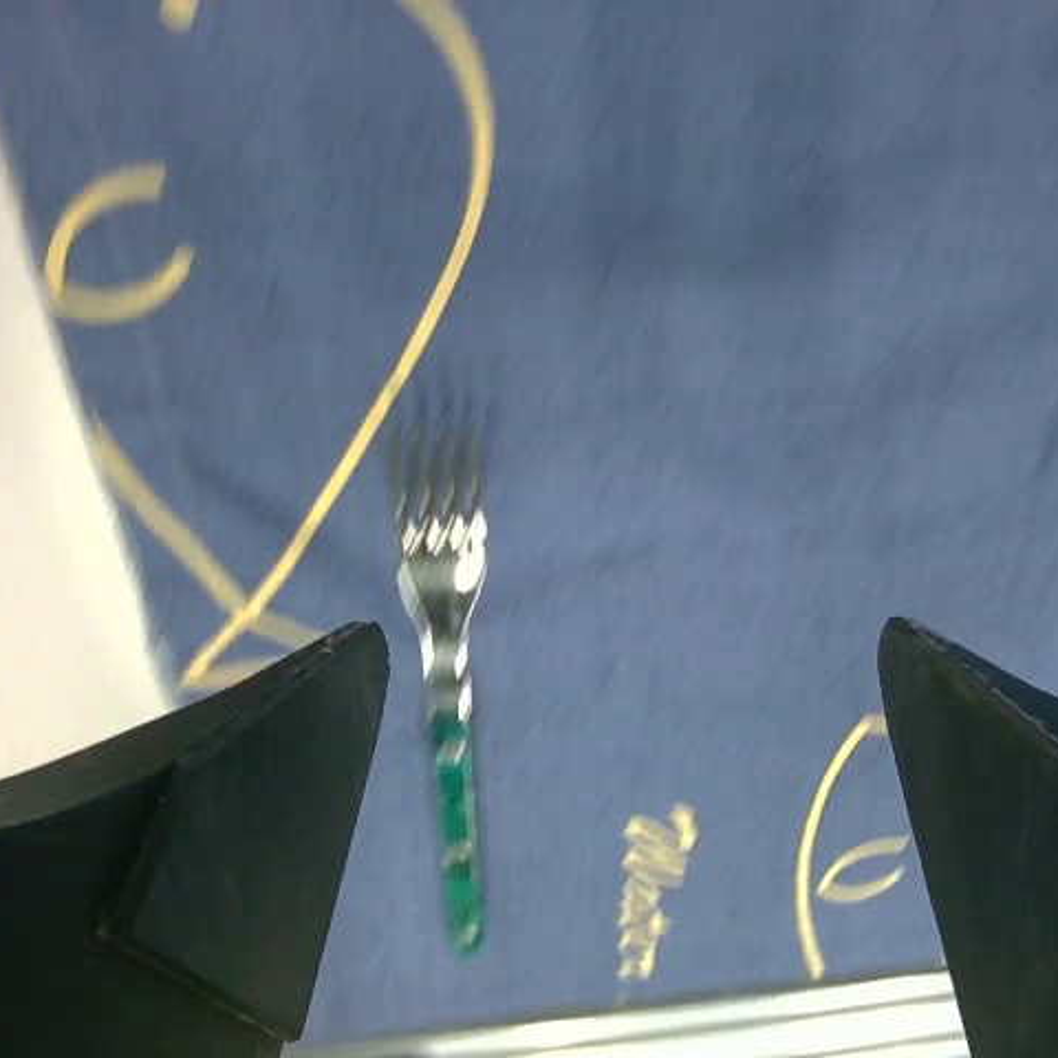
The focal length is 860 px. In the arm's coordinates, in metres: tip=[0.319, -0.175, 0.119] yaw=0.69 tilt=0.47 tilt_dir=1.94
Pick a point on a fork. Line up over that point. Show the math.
Fork: at (433, 474)
Where the gripper would land: (575, 452)
Error right in the picture ≈ -0.040 m
Error up in the picture ≈ -0.005 m
Picture right, in the arm's axes = (cos(yaw), sin(yaw)) = (cos(0.69), sin(0.69)) = (0.771, 0.637)
Picture up, in the arm's axes = (-sin(yaw), cos(yaw)) = (-0.637, 0.771)
Move = error right * picture right + error up * picture up = -0.040 * (0.771, 0.637) + (-0.005) * (-0.637, 0.771) = (-0.028, -0.029) m
New position = tip + move = (0.319, -0.175) + (-0.028, -0.029) = (0.291, -0.204) m
Distance to move = sqrt((-0.028)^2 + (-0.029)^2) = 0.040 m
Already lined up (within 0.02 m)? 0.040 >= 0.02, so no
